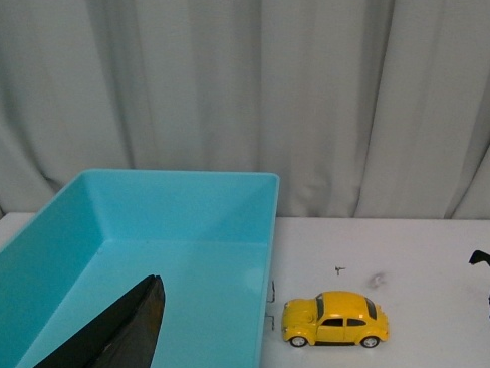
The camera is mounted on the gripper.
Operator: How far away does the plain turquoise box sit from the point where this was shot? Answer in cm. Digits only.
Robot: 44.9
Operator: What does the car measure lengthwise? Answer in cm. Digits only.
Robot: 10.1
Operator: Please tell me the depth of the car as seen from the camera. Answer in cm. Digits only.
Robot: 37.3
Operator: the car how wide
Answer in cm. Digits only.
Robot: 5.0
